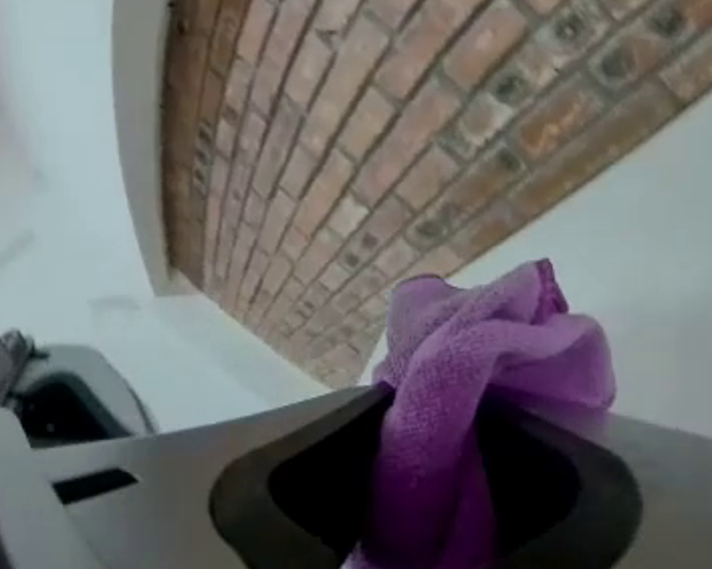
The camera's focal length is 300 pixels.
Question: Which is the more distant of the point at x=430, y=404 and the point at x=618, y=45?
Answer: It would be the point at x=618, y=45.

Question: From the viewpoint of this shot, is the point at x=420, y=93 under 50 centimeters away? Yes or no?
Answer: yes

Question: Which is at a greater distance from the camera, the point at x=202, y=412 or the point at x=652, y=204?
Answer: The point at x=202, y=412 is farther.

